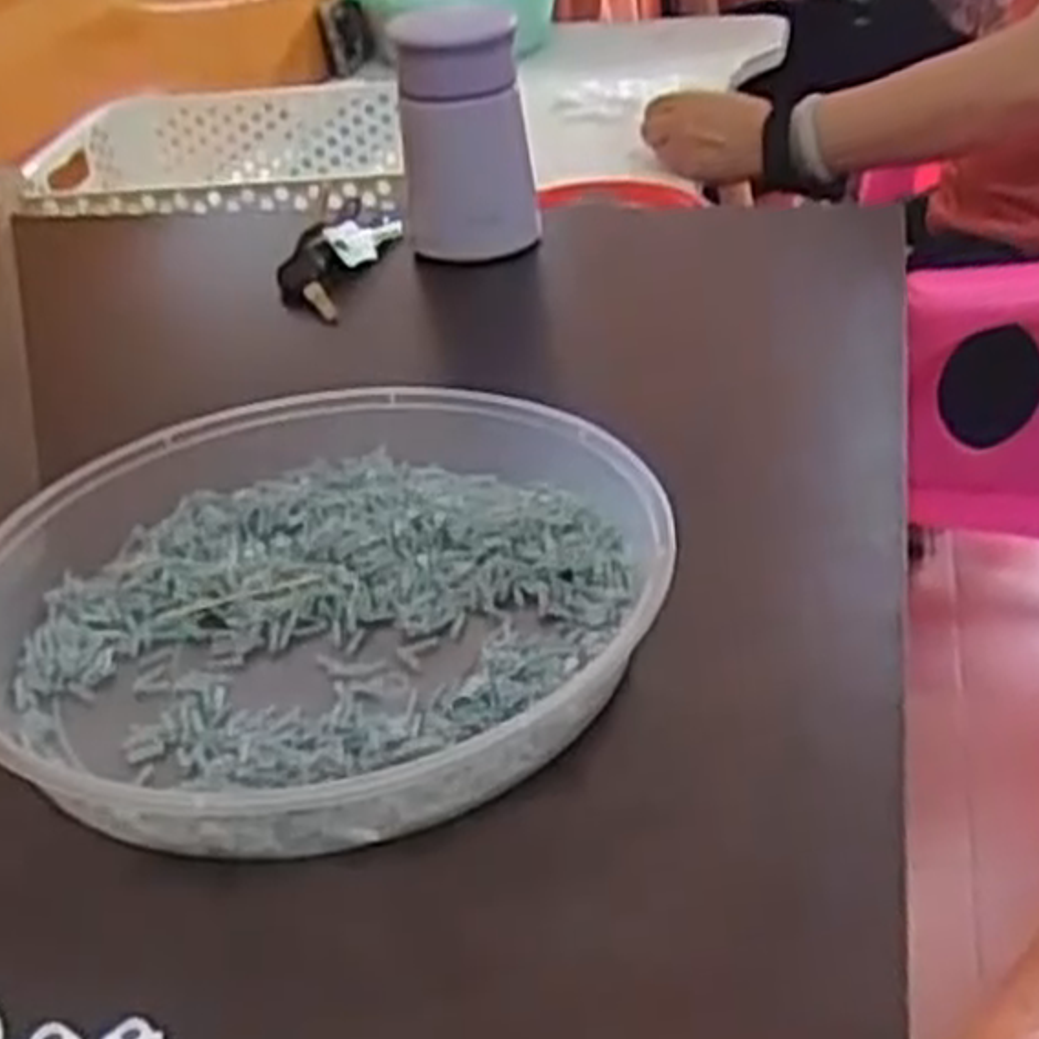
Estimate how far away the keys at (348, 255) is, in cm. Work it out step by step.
Edges: (370, 210), (294, 308)
True size ≈ 6.7 cm
Apparent size = √((370 - 294)² + (308 - 210)²) = 124 px
Focal length ≈ 1450 px
Distance = focal length × true size / apparent size = 1450 × 6.7 / 124 = 78.3 cm
